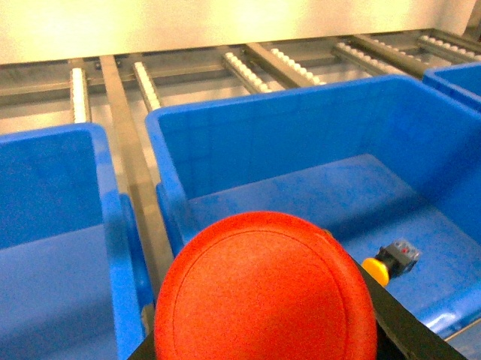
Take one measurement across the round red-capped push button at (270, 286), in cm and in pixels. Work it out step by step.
True size ≈ 4.3 cm
Edges: (162, 286), (365, 286)
Apparent size = 365 − 162 = 203 px
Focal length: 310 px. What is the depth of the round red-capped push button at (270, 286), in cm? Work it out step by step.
Distance = focal length × true size / apparent size = 310 × 4.3 / 203 = 6.6 cm
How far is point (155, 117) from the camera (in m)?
0.355
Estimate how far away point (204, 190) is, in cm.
47.0
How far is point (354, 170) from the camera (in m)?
0.556
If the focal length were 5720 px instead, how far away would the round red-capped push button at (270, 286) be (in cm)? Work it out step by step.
Distance = focal length × true size / apparent size = 5720 × 4.3 / 203 = 121.2 cm
